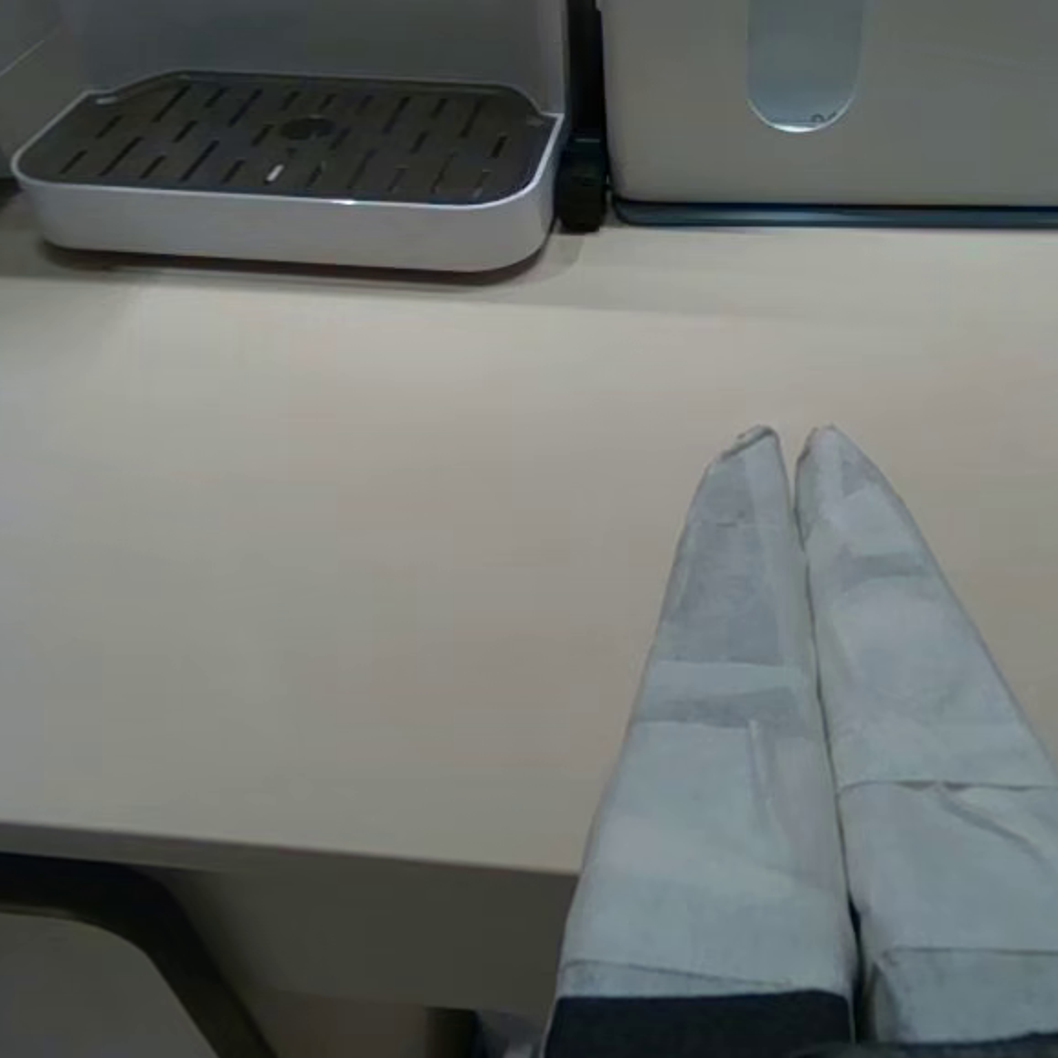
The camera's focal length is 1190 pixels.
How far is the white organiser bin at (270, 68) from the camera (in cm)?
47.6
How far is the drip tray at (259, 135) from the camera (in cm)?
44.8
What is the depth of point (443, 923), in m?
0.281
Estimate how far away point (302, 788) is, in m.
0.273
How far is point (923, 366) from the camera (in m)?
0.391
